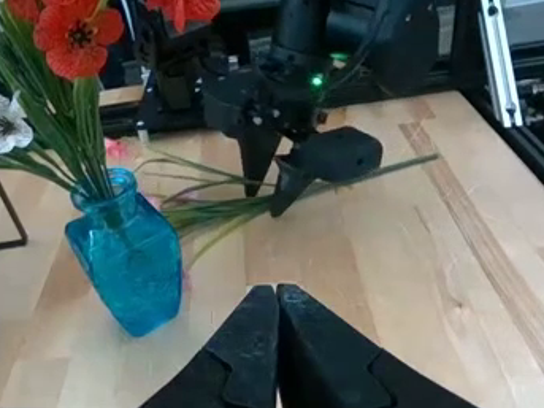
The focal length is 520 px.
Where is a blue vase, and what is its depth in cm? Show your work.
Location: (124, 240)
Endpoints: (87, 276), (170, 226)
Size in pixels = sqrt((170 - 87)^2 + (276 - 226)^2) = 97 px
Actual size ≈ 6.8 cm
Distance from the camera = focal length * actual size / size in pixels = 520 * 6.8 / 97 = 36.5 cm
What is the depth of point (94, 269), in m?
0.36
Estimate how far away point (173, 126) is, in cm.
68.0
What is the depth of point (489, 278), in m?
0.40
